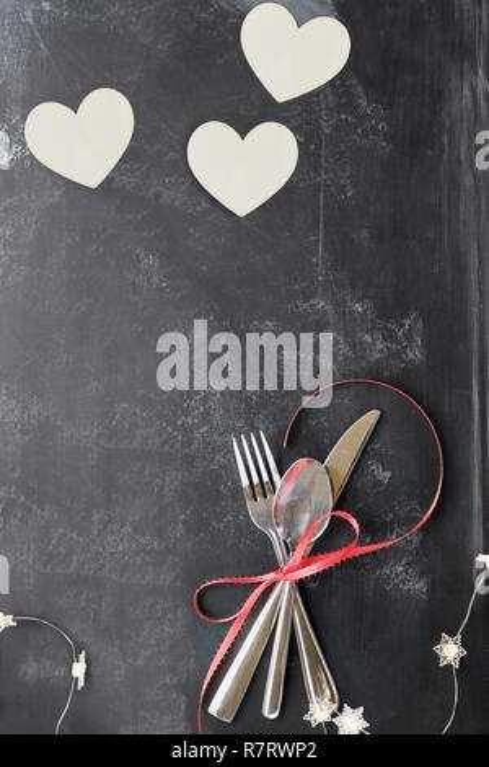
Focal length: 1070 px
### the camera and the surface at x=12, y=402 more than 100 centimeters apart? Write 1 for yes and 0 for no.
0

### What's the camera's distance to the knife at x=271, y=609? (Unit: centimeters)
68.1 centimeters

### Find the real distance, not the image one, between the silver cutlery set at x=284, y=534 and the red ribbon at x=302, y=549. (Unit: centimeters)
1.7 centimeters

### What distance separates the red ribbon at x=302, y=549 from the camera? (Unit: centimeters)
67.1 centimeters

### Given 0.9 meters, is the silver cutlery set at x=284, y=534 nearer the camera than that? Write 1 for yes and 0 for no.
1

